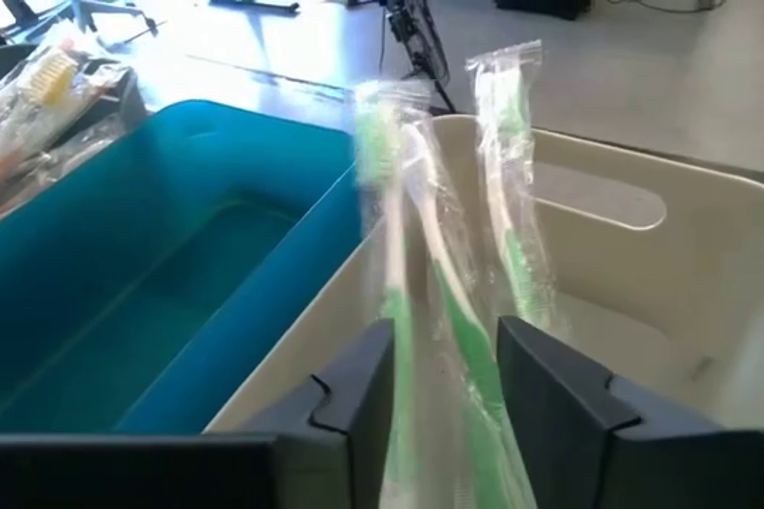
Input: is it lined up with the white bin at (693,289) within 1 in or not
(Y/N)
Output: N.
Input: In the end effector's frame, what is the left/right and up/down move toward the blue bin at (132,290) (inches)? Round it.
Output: Go 6 in to the left and 2 in down.
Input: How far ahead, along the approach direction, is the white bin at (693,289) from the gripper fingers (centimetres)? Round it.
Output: 6 cm forward.
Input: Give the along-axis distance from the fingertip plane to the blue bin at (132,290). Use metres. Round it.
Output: Still 0.13 m.
